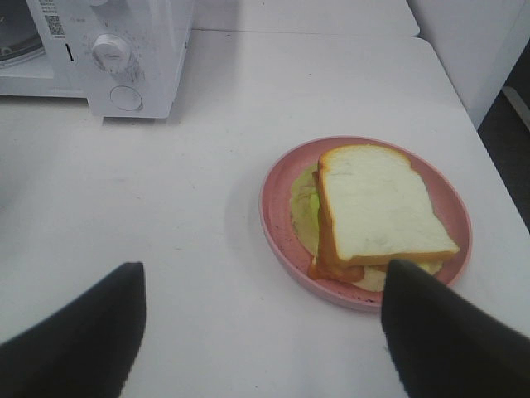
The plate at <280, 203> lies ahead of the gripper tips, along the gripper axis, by 30 cm.
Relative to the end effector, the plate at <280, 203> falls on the right.
